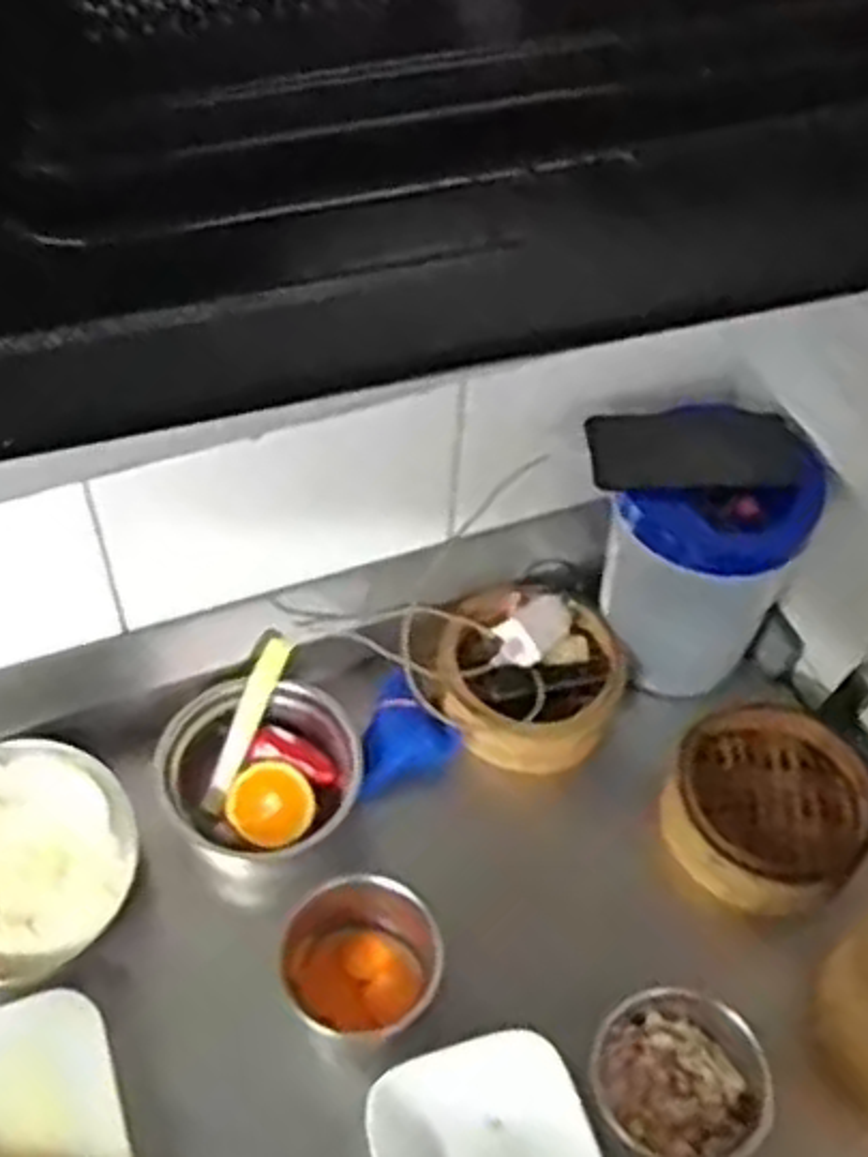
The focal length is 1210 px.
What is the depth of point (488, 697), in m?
1.040
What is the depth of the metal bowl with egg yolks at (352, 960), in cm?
93.1
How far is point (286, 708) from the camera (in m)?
1.008
